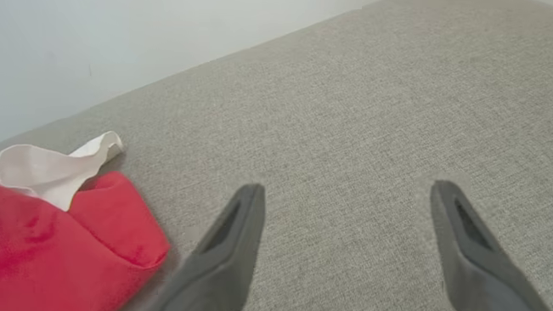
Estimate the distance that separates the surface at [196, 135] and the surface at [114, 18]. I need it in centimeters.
35.9cm

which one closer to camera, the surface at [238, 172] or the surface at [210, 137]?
the surface at [238, 172]

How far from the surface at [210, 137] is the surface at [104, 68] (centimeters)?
38.3cm

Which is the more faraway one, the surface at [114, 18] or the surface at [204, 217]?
the surface at [114, 18]

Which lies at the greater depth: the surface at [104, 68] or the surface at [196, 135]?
the surface at [104, 68]

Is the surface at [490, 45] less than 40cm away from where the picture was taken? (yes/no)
yes

